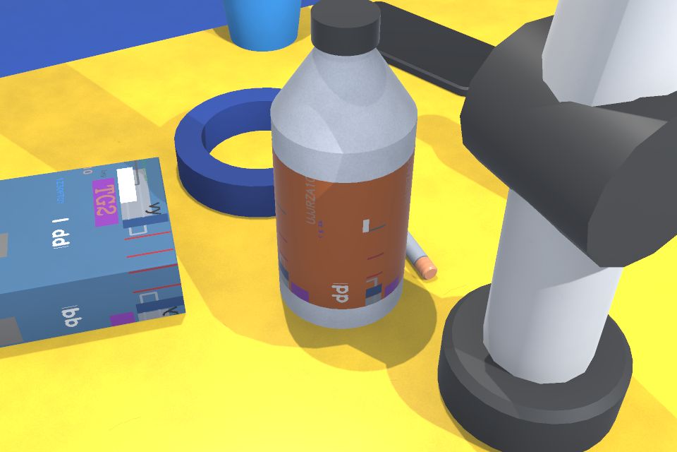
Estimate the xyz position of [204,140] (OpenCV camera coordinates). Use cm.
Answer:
(-8.7, -5.5, 53.0)

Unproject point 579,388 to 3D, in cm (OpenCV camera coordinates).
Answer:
(10.6, 7.1, 35.6)

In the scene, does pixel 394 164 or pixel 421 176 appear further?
pixel 421 176

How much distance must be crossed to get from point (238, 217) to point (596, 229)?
10.51 inches

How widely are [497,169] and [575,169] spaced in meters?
0.044

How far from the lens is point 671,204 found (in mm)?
288

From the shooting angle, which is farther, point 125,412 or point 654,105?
point 125,412

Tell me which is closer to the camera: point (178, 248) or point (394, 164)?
point (394, 164)

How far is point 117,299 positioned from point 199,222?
0.090 metres

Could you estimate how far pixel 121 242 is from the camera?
16.53 inches

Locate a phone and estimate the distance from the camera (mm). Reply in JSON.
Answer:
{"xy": [429, 49], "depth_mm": 636}

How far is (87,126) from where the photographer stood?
0.566 meters

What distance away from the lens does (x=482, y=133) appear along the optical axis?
1.000 feet

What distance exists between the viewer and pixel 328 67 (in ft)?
1.147

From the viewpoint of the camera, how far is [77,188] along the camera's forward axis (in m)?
0.453

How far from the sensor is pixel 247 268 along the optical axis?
1.514ft

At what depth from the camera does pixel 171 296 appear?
0.424m

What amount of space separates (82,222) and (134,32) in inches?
70.42
